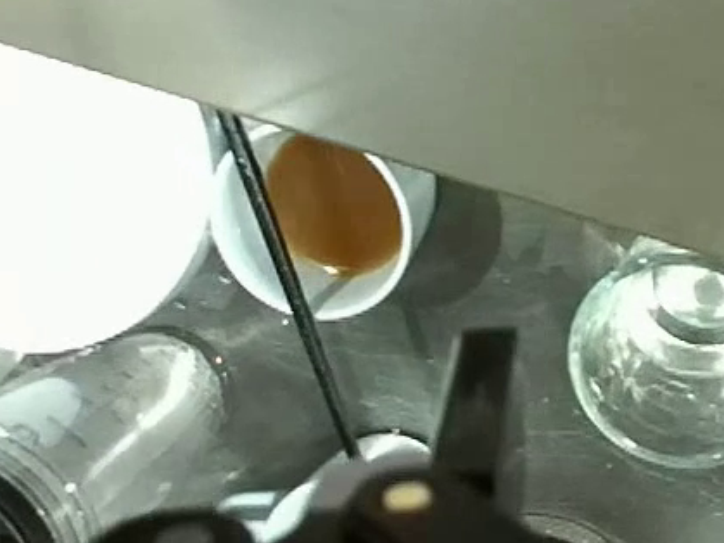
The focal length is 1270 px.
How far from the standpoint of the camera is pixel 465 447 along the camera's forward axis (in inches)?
5.20

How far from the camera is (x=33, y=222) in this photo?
59.6cm

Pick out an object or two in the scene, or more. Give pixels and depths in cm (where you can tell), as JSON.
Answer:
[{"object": "clear round glass", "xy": [681, 364]}, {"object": "small white mug", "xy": [413, 199], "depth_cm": 55.3}, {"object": "thin black stick", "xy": [289, 284], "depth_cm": 56.0}]

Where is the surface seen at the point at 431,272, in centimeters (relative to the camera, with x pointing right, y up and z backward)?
(3.4, 0.0, -62.4)

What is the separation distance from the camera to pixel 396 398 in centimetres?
65.1

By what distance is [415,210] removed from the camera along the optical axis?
552mm

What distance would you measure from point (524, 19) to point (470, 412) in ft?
0.86

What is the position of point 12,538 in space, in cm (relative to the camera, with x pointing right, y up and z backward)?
(-11.9, -9.4, -48.3)

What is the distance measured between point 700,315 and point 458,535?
1.520 ft

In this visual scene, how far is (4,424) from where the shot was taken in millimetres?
526

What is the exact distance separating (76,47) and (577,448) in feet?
1.04

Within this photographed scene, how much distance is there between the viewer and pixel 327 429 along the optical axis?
67.0 centimetres

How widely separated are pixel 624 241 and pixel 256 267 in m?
0.17

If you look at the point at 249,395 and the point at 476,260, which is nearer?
the point at 476,260

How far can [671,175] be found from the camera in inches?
14.92

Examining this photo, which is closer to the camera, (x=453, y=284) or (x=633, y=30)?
(x=633, y=30)

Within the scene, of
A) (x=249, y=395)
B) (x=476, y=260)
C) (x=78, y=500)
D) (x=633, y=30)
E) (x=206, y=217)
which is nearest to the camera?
(x=633, y=30)

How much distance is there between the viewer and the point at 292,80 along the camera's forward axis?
1.353ft
